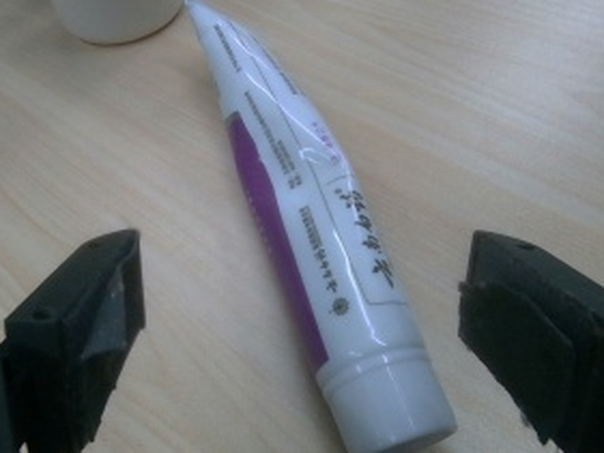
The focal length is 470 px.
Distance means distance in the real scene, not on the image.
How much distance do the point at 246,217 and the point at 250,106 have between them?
41 mm

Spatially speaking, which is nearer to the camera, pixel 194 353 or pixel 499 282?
pixel 499 282

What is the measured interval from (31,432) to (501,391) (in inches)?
4.83

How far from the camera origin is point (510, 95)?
0.208 meters

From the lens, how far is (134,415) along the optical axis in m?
0.135

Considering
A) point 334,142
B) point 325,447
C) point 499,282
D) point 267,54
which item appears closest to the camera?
point 499,282

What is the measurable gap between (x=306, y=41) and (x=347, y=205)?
13.1cm

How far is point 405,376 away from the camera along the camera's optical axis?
4.56 inches

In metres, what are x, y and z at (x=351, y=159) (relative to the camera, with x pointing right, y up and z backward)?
(0.019, 0.027, -0.190)

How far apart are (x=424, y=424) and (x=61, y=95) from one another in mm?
214

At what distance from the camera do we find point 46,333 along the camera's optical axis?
6.0 centimetres

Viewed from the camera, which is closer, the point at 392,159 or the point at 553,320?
the point at 553,320

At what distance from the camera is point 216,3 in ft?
0.857

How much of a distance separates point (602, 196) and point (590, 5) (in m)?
0.124

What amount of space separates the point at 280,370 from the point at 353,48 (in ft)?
0.530

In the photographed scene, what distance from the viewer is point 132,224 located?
0.573ft

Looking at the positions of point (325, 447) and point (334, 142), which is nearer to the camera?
point (325, 447)

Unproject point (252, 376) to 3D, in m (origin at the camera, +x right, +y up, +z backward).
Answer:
(-0.015, -0.046, -0.142)

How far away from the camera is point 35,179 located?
19.0cm

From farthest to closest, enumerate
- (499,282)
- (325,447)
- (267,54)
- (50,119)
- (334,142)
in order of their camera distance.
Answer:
(50,119) → (267,54) → (334,142) → (325,447) → (499,282)

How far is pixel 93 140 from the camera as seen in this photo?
20.1 centimetres

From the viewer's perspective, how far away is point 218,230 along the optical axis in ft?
0.564

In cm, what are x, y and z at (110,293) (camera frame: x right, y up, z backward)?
(-3.3, -1.1, -7.7)
